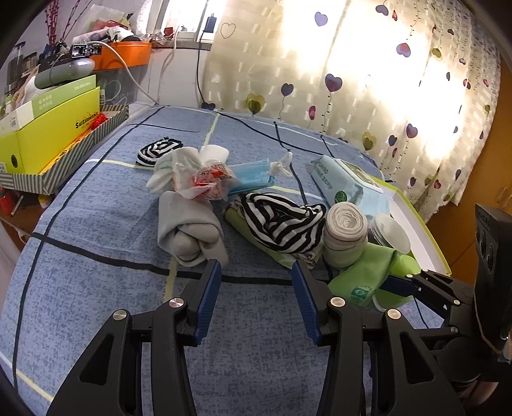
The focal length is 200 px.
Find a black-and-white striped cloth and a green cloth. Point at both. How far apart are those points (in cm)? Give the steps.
Black-and-white striped cloth: pixel (283, 226), depth: about 17.0 cm
Green cloth: pixel (356, 285), depth: about 16.1 cm
Gap in the image plane: about 9.2 cm
Depth gap = 17.0 - 16.1 = 0.9 cm
Total distance = sqrt(gap in the image plane^2 + depth gap^2) = sqrt(9.2^2 + 0.9^2) = 9.2 cm
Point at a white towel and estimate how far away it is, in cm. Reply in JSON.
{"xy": [345, 231], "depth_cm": 16.6}
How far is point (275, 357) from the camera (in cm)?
12.9
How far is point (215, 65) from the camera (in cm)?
43.1
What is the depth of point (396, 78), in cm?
43.2
